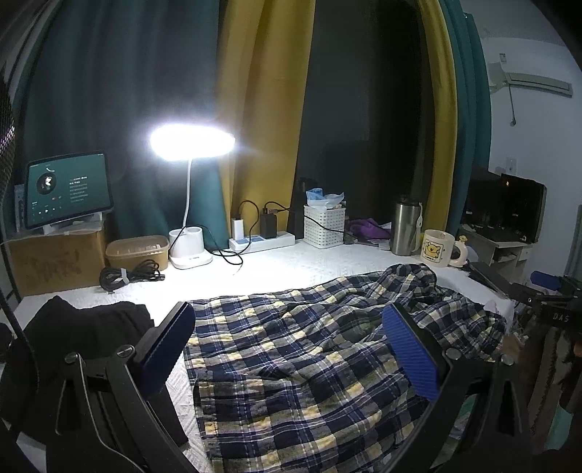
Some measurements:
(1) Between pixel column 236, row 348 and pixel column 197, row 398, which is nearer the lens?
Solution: pixel column 197, row 398
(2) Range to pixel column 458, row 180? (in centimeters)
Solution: 79.6 cm
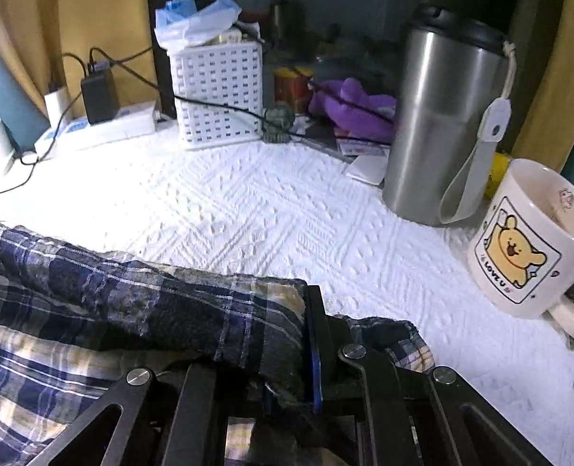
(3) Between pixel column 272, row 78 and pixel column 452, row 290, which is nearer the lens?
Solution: pixel column 452, row 290
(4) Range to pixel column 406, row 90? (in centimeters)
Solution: 17.5 cm
